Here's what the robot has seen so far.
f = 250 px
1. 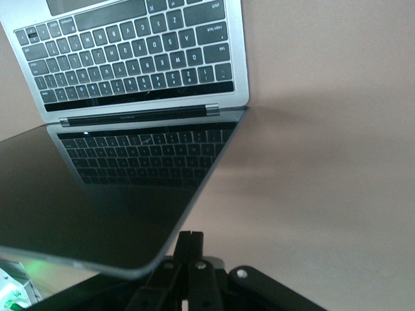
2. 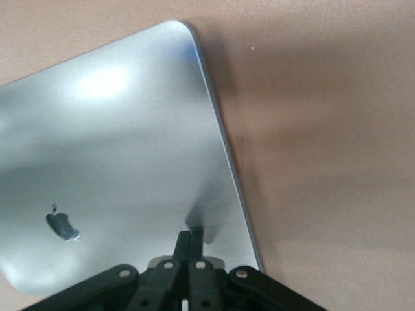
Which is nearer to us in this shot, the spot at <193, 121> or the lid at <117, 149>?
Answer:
spot at <193, 121>
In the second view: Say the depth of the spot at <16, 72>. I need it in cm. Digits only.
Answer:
16.1
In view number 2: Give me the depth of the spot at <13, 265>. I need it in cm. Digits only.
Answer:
27.2
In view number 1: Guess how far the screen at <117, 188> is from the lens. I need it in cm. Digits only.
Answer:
14.7
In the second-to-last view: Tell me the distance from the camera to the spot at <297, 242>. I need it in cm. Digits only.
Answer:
31.5
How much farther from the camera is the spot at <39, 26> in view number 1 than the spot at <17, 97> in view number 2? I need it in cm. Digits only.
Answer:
13.9
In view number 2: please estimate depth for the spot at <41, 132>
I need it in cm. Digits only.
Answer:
16.8
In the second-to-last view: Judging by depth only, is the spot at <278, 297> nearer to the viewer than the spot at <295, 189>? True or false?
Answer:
true
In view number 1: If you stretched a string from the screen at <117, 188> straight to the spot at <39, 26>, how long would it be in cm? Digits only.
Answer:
27.7
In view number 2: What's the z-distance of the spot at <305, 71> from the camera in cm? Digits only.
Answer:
11.2
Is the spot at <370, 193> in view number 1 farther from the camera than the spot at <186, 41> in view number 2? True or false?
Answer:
true
